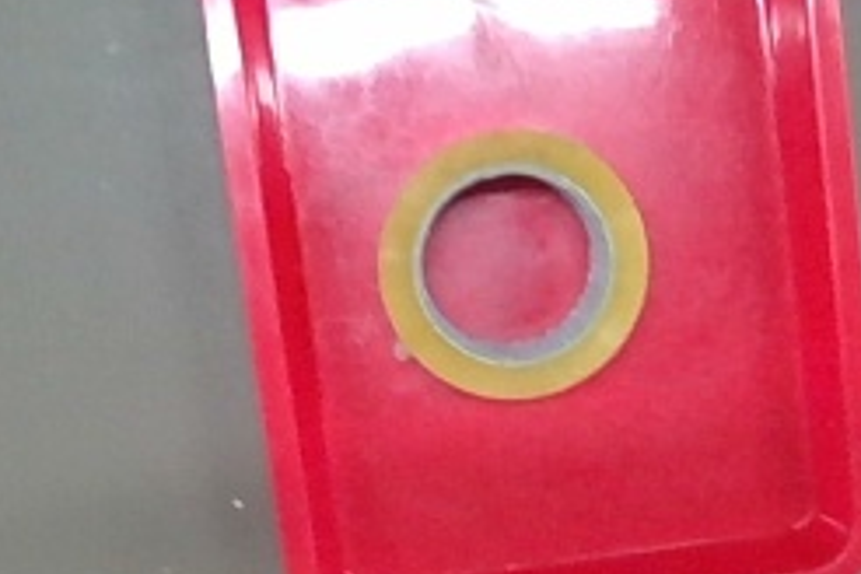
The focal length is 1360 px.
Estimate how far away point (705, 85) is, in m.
0.601
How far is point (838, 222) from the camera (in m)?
0.584
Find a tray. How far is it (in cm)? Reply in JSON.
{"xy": [771, 484], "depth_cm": 62.2}
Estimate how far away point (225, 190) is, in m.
0.606
